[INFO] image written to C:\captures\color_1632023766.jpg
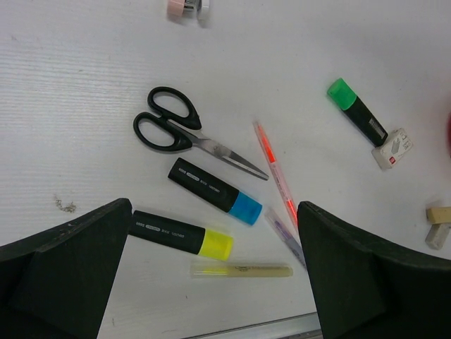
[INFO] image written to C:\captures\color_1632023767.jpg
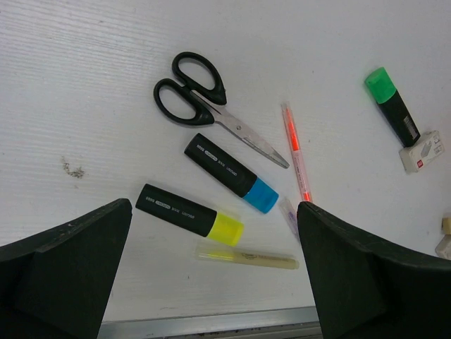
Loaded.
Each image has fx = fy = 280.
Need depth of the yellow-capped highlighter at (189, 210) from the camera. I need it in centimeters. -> around 25.5 cm
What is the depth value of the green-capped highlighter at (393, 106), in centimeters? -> around 31.7 cm
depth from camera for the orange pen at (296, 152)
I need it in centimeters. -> around 29.3 cm
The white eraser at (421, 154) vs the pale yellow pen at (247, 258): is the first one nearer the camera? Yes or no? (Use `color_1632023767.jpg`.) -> no
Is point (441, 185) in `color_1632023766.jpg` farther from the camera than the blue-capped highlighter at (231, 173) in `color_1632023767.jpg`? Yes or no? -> yes
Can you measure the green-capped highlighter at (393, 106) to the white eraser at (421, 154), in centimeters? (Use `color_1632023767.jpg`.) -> around 7.6 cm
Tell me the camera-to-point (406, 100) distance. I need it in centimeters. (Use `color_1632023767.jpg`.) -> around 34.0 cm
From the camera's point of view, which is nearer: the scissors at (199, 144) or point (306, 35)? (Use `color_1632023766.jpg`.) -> the scissors at (199, 144)
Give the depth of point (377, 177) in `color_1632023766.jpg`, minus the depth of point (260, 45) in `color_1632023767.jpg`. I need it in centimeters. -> 9.5 cm
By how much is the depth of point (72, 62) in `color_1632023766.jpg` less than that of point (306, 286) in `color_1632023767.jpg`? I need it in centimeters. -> 6.5 cm
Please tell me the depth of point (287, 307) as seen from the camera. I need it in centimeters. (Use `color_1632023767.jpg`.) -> around 31.7 cm
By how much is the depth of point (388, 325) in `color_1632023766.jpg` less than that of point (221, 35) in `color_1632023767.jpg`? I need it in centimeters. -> 19.2 cm
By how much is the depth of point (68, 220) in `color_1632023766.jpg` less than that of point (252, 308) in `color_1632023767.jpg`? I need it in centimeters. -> 5.1 cm
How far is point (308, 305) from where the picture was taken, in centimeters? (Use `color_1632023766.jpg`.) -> around 32.9 cm
